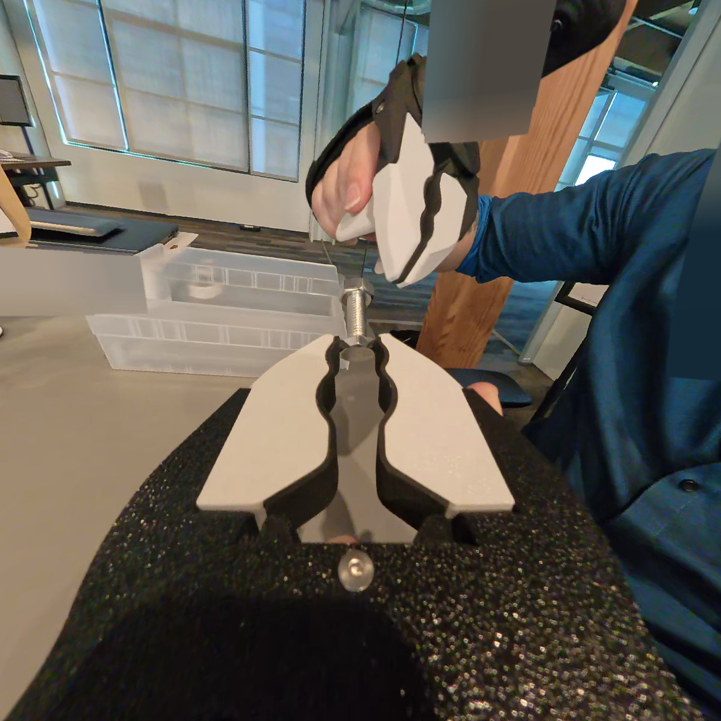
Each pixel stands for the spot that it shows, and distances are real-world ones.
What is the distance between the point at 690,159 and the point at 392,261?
1.267 ft

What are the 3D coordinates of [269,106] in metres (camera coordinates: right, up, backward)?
(-1.207, 3.385, -4.024)

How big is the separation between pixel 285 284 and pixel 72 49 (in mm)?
5537

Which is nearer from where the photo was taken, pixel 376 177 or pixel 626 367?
pixel 376 177

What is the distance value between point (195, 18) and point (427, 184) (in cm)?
545.8

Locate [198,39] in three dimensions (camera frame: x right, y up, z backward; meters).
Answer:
(-1.923, 3.821, -3.598)

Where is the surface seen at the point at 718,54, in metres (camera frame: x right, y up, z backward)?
(1.652, 1.415, -1.398)

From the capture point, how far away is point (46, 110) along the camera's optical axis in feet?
12.024

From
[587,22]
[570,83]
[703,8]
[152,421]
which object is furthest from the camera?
[703,8]

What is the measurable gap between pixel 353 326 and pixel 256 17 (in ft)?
17.847

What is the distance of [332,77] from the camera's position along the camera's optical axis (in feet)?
12.531

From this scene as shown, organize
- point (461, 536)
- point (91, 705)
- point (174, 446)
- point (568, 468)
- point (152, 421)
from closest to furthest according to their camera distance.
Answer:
1. point (91, 705)
2. point (461, 536)
3. point (174, 446)
4. point (152, 421)
5. point (568, 468)

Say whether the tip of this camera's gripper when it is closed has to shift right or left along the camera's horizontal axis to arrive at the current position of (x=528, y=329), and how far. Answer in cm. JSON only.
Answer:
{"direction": "right", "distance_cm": 161.7}

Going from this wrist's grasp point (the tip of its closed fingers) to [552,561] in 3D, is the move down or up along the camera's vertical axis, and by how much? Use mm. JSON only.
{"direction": "down", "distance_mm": 45}

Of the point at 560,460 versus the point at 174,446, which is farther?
the point at 560,460

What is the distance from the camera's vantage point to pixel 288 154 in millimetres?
4329

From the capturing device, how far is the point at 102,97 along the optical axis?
372.4cm

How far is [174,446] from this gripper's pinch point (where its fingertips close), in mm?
246

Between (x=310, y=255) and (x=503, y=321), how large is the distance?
2503mm

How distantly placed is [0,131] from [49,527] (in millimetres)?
5592

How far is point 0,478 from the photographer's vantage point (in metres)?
0.238

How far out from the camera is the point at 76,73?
358.2 centimetres

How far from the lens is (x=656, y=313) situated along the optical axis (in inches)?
11.57

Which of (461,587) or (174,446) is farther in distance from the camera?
(174,446)

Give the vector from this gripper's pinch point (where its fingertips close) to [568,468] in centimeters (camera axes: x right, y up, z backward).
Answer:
(24.0, -13.4, -20.5)

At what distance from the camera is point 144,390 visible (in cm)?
34.3

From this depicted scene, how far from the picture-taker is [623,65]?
3.680 metres
